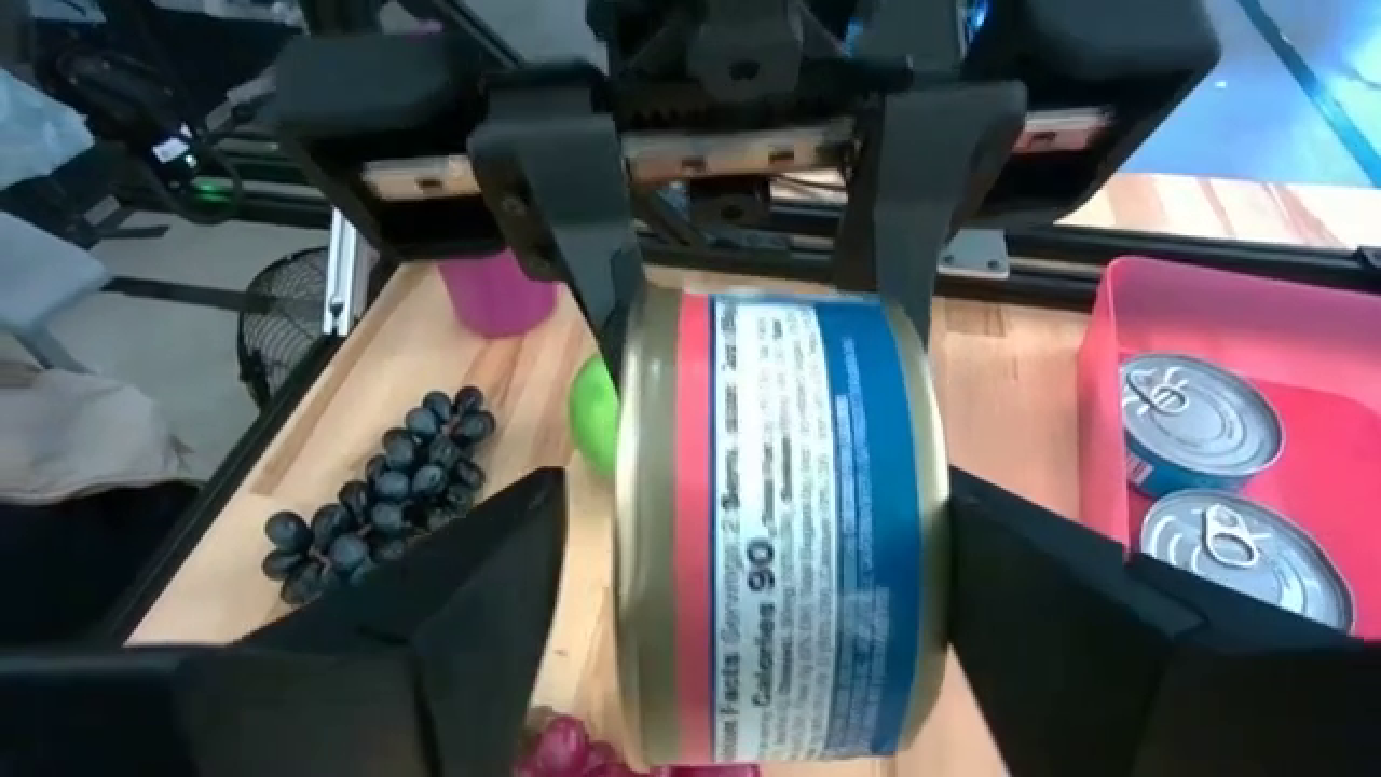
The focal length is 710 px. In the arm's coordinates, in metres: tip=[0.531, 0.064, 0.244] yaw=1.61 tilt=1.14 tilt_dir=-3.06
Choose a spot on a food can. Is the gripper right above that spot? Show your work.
Food can: at (784, 471)
Where the gripper would land: (754, 501)
Offset right in the picture ≈ 0.004 m
Offset up in the picture ≈ -0.008 m (measured in the arm's xy plane; from this camera angle, the point appears above the landing spot)
Picture right, in the arm's axes = (cos(yaw), sin(yaw)) = (cos(1.61), sin(1.61)) = (-0.039, 0.999)
Picture up, in the arm's axes = (-sin(yaw), cos(yaw)) = (-0.999, -0.039)
Move = offset right · picture right + offset up · picture up = 0.004 · (-0.039, 0.999) + (-0.008) · (-0.999, -0.039) = (0.008, 0.004) m
Target = tip + move = (0.531, 0.064) + (0.008, 0.004) = (0.539, 0.068) m
Distance to move = √(0.008² + 0.004²) = 0.009 m
Lined up (within 0.02 m)? 0.009 < 0.02, so yes
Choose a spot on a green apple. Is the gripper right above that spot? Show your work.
Green apple: at (592, 402)
Where the gripper would land: (754, 501)
Offset right in the picture ≈ -0.074 m
Offset up in the picture ≈ 0.181 m
Picture right, in the arm's axes = (cos(yaw), sin(yaw)) = (cos(1.61), sin(1.61)) = (-0.039, 0.999)
Picture up, in the arm's axes = (-sin(yaw), cos(yaw)) = (-0.999, -0.039)
Move = offset right · picture right + offset up · picture up = -0.074 · (-0.039, 0.999) + 0.181 · (-0.999, -0.039) = (-0.178, -0.081) m
Target = tip + move = (0.531, 0.064) + (-0.178, -0.081) = (0.353, -0.017) m
Distance to move = √((-0.178)² + (-0.081)²) = 0.196 m
Lined up (within 0.02 m)? 0.196 ≥ 0.02, so no
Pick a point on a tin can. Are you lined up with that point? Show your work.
Tin can: at (1215, 536)
Where the gripper would land: (754, 501)
Offset right in the picture ≈ 0.225 m
Offset up in the picture ≈ 0.118 m (measured in the arm's xy plane; from this camera angle, the point appears below the landing spot)
Picture right, in the arm's axes = (cos(yaw), sin(yaw)) = (cos(1.61), sin(1.61)) = (-0.039, 0.999)
Picture up, in the arm's axes = (-sin(yaw), cos(yaw)) = (-0.999, -0.039)
Move = offset right · picture right + offset up · picture up = 0.225 · (-0.039, 0.999) + 0.118 · (-0.999, -0.039) = (-0.127, 0.220) m
Target = tip + move = (0.531, 0.064) + (-0.127, 0.220) = (0.404, 0.284) m
Distance to move = √((-0.127)² + 0.220²) = 0.254 m
Lined up (within 0.02 m)? 0.254 ≥ 0.02, so no
